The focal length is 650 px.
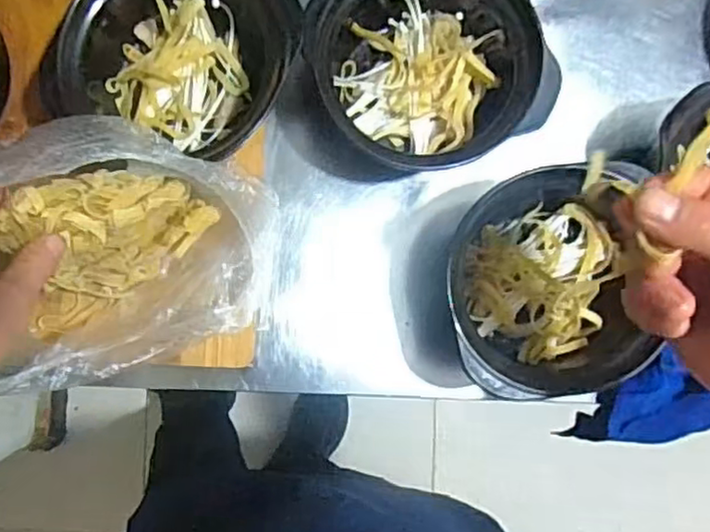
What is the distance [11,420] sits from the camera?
1112mm

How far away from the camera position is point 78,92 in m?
0.48

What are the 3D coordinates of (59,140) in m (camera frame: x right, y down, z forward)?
(-0.194, -0.083, 0.403)

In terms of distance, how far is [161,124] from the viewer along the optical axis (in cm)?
52.6

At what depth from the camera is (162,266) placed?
542 mm

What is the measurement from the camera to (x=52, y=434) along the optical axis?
121.1cm

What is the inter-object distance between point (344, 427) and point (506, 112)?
0.90m

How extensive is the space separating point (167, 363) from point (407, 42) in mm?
339

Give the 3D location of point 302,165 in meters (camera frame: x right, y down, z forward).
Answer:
(-0.050, -0.088, 0.582)

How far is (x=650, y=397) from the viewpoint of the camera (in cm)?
57.5

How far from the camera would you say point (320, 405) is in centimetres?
130.9

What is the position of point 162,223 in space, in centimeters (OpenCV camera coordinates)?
(-15.3, -3.3, 49.4)

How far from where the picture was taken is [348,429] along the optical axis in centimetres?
133.0

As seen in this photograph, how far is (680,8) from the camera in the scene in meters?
0.64

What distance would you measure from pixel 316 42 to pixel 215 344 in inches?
10.19

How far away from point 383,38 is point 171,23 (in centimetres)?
17.9

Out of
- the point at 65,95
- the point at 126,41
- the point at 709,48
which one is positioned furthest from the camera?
the point at 709,48

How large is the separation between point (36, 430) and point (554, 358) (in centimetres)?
102.5

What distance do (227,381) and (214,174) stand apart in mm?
203

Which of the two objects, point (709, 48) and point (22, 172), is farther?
point (709, 48)

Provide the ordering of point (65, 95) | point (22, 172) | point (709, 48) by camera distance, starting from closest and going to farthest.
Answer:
point (22, 172) < point (65, 95) < point (709, 48)

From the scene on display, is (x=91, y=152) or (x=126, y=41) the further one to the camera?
(x=126, y=41)
